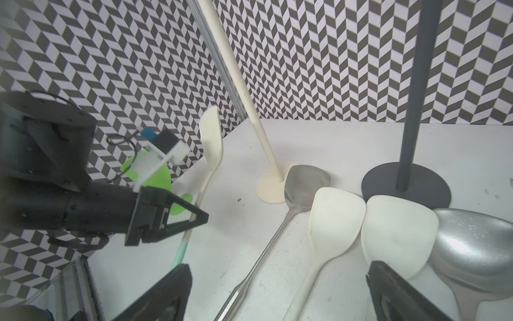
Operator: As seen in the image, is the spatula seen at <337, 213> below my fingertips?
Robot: no
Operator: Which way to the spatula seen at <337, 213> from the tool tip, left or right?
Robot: right
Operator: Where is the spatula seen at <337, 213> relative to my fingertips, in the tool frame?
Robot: 12.2 centimetres to the right; 12.2 centimetres down; 18.7 centimetres forward
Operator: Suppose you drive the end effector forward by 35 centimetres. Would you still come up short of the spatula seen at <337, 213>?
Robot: no
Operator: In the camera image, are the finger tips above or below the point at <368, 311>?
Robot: above
